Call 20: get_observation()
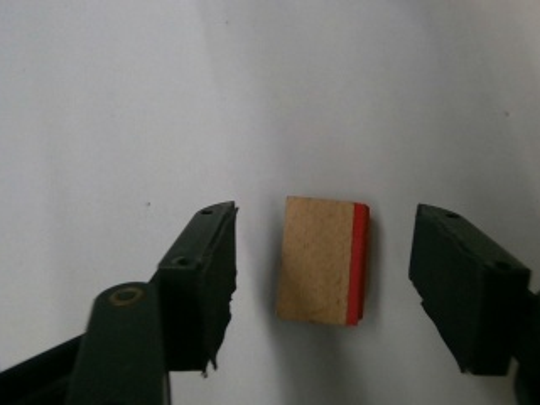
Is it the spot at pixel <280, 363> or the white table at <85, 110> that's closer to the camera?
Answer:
the spot at pixel <280, 363>
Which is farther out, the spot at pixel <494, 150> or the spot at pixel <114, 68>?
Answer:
the spot at pixel <114, 68>
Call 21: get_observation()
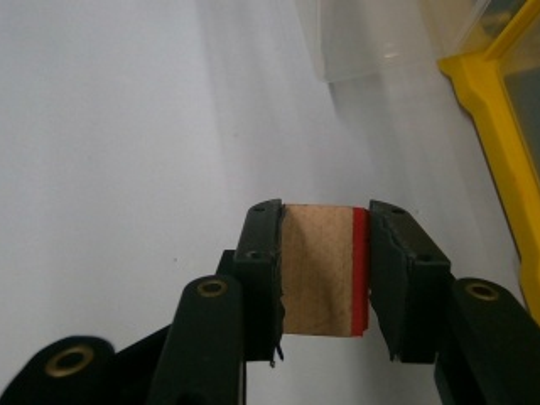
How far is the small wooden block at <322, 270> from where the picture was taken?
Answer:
about 8.8 cm
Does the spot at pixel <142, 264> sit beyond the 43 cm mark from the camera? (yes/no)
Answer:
no
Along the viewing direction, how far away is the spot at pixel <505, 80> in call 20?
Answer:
about 12.1 cm
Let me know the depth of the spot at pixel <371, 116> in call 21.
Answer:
about 20.0 cm
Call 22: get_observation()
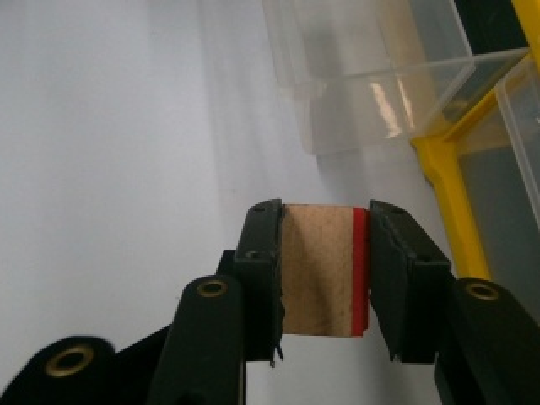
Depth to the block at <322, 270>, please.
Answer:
about 8.0 cm
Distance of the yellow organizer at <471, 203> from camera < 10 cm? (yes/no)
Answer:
no
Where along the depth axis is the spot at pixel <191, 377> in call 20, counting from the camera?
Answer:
about 11.9 cm
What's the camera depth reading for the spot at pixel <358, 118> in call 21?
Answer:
about 20.0 cm
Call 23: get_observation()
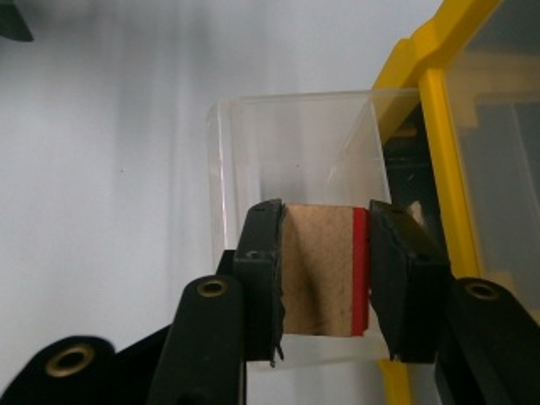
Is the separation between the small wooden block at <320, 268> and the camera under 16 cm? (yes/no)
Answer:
yes
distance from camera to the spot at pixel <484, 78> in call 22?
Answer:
about 15.2 cm
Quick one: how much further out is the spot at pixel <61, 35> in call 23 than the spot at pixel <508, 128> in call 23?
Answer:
about 17.2 cm
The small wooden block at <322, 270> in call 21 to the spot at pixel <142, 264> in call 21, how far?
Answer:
about 12.8 cm
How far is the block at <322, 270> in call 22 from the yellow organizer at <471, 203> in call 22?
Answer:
about 16.2 cm
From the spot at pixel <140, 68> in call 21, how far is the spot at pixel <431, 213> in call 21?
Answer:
about 18.1 cm
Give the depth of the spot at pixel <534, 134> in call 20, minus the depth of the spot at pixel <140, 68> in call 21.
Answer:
-9.8 cm
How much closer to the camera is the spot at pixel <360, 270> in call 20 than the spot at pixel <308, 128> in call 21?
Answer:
9.4 cm
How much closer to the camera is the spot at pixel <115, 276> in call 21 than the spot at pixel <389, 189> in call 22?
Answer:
4.6 cm
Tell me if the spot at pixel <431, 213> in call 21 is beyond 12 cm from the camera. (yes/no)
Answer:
yes
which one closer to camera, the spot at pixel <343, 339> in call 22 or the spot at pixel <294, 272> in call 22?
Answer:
the spot at pixel <294, 272> in call 22
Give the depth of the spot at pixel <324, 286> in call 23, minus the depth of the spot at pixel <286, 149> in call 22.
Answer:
-16.2 cm
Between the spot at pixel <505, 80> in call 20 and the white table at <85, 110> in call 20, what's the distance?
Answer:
about 15.1 cm
